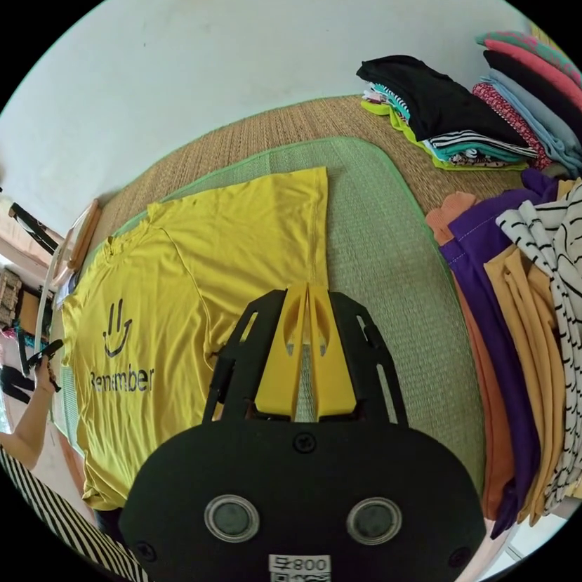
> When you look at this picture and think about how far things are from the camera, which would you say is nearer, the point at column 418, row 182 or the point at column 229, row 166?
The point at column 418, row 182.
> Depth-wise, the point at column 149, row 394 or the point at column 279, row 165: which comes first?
The point at column 149, row 394.
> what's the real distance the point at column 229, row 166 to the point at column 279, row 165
Roughly 0.14m.
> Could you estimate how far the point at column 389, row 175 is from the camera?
Roughly 0.28m.
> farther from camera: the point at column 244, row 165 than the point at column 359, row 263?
Yes.
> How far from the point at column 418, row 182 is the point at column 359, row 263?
Roughly 0.20m.
